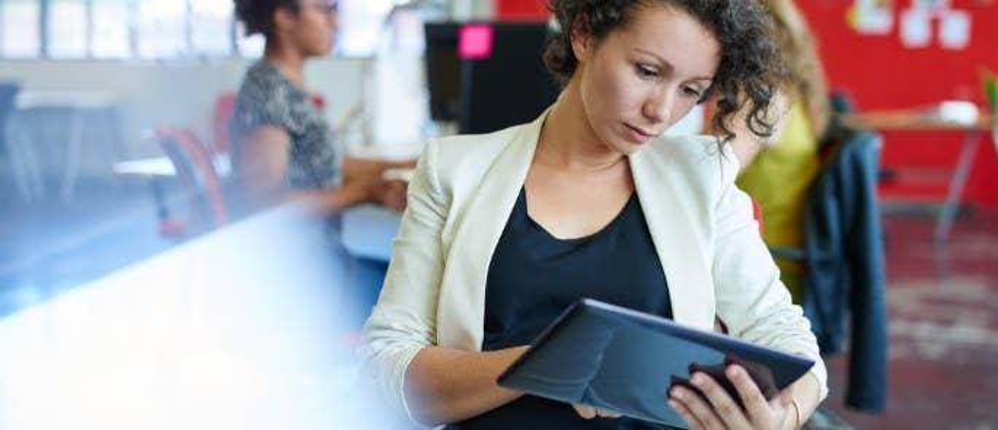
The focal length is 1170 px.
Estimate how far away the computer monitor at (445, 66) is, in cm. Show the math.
Opposite edges: (442, 22), (442, 121)
Physical size ~ 30.2 cm
Size in pixels = 121 - 22 = 99 px
Depth = focal length * physical size / size in pixels = 1170 * 30.2 / 99 = 356.9 cm
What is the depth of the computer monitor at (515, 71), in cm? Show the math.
Opposite edges: (503, 22), (503, 128)
Physical size ~ 26.2 cm
Size in pixels = 128 - 22 = 106 px
Depth = focal length * physical size / size in pixels = 1170 * 26.2 / 106 = 289.2 cm
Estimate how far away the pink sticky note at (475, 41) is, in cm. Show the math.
Opposite edges: (457, 41), (493, 41)
Physical size ~ 9.2 cm
Size in pixels = 493 - 457 = 36 px
Depth = focal length * physical size / size in pixels = 1170 * 9.2 / 36 = 299.0 cm
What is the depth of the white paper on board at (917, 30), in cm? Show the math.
Opposite edges: (915, 7), (915, 48)
Physical size ~ 26.9 cm
Size in pixels = 48 - 7 = 41 px
Depth = focal length * physical size / size in pixels = 1170 * 26.9 / 41 = 767.6 cm
